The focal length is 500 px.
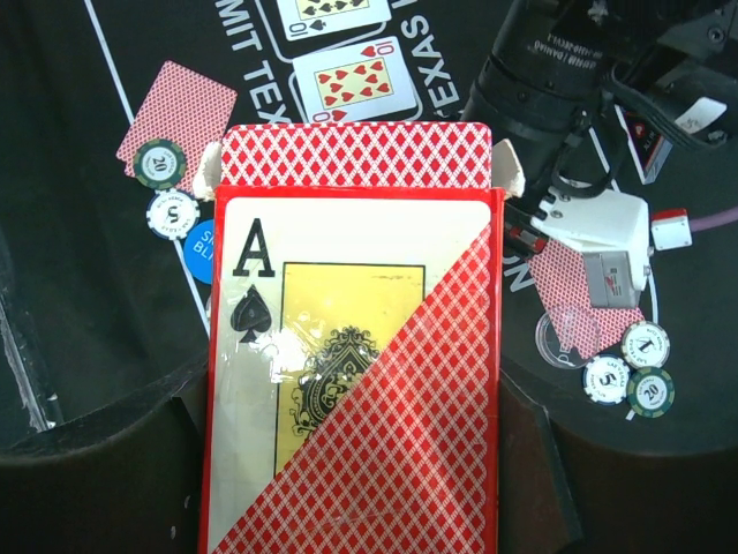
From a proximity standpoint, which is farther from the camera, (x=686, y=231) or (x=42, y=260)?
(x=42, y=260)

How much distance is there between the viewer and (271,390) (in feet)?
0.350

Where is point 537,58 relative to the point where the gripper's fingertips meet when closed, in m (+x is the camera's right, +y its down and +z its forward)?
(0.083, -0.122, 0.084)

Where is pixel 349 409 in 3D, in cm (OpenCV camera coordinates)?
(-0.4, 2.8, 10.5)

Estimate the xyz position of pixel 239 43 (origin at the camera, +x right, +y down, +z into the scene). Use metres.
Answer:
(-0.104, -0.187, 0.398)

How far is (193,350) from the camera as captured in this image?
37.1cm

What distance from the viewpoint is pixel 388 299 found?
0.108 meters

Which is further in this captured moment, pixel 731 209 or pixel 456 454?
pixel 731 209

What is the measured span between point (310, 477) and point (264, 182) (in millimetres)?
65

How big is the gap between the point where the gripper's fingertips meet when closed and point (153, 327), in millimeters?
272

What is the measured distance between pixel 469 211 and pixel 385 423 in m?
0.049

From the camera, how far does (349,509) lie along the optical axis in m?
0.102

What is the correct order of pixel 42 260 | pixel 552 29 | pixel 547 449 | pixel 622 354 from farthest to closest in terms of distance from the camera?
pixel 622 354
pixel 42 260
pixel 552 29
pixel 547 449

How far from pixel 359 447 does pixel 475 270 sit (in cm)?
4.5

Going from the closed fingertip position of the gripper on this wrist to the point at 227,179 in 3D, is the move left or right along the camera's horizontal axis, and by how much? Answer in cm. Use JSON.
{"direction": "left", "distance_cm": 2.8}

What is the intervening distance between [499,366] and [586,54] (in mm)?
180

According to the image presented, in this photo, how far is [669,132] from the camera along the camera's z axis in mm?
248

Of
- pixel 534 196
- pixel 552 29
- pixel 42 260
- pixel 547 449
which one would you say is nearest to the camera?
pixel 547 449

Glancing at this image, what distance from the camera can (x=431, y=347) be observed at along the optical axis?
106mm

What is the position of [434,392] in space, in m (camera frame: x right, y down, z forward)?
(0.014, 0.024, 0.105)

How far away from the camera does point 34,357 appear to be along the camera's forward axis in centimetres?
36.1

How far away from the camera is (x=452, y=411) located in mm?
104

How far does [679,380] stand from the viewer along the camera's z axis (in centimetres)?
39.9

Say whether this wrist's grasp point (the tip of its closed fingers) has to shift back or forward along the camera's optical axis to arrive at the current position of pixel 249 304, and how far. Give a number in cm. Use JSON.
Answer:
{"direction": "back", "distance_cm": 3.9}

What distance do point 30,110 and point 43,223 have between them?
3.54 inches

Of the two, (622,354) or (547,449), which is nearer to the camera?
(547,449)

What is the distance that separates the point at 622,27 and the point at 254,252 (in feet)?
0.609
